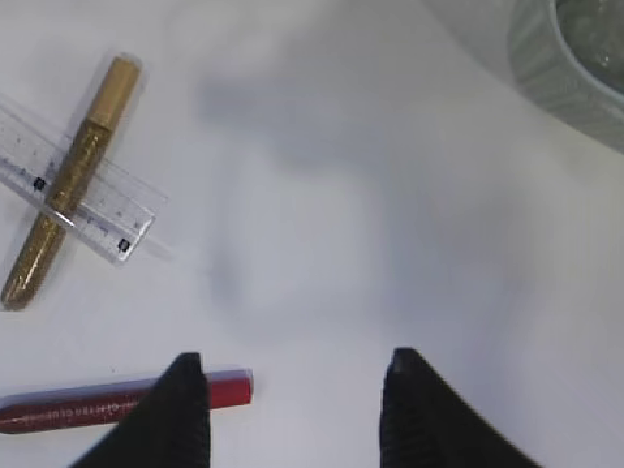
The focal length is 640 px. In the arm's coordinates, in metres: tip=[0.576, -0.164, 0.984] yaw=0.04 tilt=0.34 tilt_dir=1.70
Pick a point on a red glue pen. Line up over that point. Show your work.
Red glue pen: at (113, 403)
Where the gripper would land: (297, 252)
Error right in the image ≈ -0.086 m
Error up in the image ≈ -0.070 m
Image right, in the arm's axes = (cos(yaw), sin(yaw)) = (cos(0.04), sin(0.04)) = (0.999, 0.040)
Image up, in the arm's axes = (-sin(yaw), cos(yaw)) = (-0.040, 0.999)
Move = error right × image right + error up × image up = -0.086 × (0.999, 0.040) + (-0.070) × (-0.040, 0.999) = (-0.083, -0.073) m
Goal = tip + move = (0.576, -0.164) + (-0.083, -0.073) = (0.493, -0.237) m
Length of the move = √((-0.083)² + (-0.073)²) = 0.111 m
Already lined up (within 0.02 m)? 0.111 ≥ 0.02, so no
